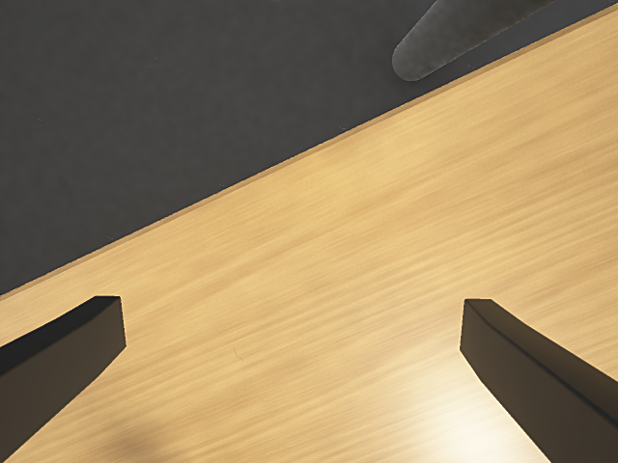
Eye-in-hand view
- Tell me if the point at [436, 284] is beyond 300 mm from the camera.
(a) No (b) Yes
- a
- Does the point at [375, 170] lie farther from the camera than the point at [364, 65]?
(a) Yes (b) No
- b
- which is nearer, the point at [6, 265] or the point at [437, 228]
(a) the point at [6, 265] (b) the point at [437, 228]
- b
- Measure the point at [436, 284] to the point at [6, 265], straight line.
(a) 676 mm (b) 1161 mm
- b
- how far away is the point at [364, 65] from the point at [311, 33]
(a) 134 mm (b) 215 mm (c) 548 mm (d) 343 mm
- a
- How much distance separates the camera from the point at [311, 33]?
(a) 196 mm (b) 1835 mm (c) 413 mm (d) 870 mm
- d
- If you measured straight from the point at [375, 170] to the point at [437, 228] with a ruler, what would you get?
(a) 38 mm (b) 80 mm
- a
